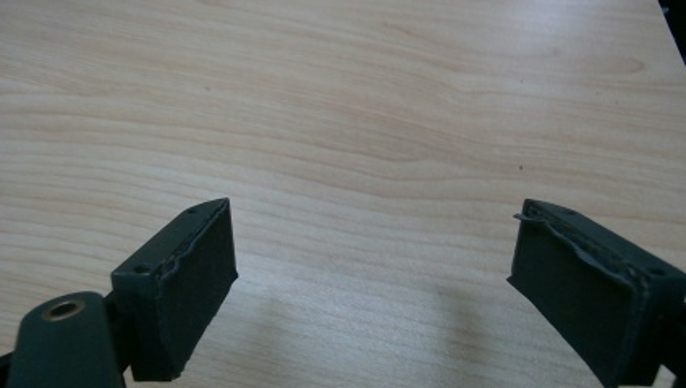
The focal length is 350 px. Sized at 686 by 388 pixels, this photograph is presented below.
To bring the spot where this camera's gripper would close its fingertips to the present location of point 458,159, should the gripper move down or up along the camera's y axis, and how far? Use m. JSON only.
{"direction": "up", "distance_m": 0.021}

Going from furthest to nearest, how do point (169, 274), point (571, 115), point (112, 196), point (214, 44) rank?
point (214, 44), point (571, 115), point (112, 196), point (169, 274)

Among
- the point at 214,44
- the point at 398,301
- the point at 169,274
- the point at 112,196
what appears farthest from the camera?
the point at 214,44

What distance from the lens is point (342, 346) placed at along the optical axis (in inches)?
4.41

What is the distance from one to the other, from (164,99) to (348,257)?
121 millimetres

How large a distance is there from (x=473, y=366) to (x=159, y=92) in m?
0.18

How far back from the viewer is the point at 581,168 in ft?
0.49

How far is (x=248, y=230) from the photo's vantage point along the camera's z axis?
134 millimetres

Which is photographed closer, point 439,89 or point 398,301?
point 398,301

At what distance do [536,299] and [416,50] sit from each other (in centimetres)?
14.7

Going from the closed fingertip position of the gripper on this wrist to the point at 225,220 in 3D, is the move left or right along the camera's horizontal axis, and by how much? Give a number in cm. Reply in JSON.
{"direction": "left", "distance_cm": 3.9}

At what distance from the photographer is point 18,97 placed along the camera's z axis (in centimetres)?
17.2

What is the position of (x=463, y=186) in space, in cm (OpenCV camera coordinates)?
(5.0, -0.3, 14.4)

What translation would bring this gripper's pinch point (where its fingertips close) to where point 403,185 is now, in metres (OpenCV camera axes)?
(0.016, -0.010, 0.032)

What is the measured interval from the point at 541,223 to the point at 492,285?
0.05m

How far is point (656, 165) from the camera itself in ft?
0.49

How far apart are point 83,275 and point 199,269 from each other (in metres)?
0.08

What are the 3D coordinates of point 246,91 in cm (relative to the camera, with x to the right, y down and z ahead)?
(-4.7, -5.1, 17.4)

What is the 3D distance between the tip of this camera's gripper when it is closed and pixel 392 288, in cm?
2.9

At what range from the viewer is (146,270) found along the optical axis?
63 millimetres

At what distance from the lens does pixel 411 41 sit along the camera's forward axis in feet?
0.64

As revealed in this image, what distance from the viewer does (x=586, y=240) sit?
72mm

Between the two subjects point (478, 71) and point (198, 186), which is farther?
point (478, 71)

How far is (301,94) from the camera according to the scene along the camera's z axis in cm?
17.2

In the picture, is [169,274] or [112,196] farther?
[112,196]

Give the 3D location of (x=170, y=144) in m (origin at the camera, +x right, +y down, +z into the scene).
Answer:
(-0.076, -0.022, 0.156)

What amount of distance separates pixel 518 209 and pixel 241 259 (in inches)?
4.26
